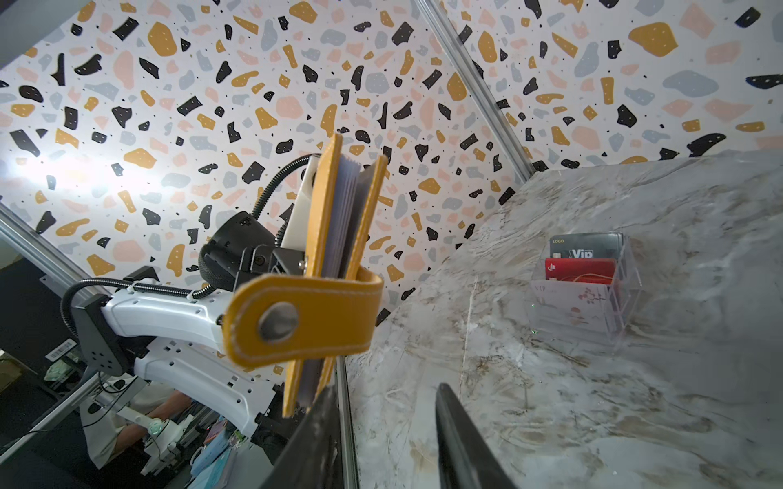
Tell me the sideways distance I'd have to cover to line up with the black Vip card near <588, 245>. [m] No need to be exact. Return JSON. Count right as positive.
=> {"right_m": 0.27}
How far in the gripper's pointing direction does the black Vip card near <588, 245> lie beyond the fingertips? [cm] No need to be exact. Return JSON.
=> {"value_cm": 25}
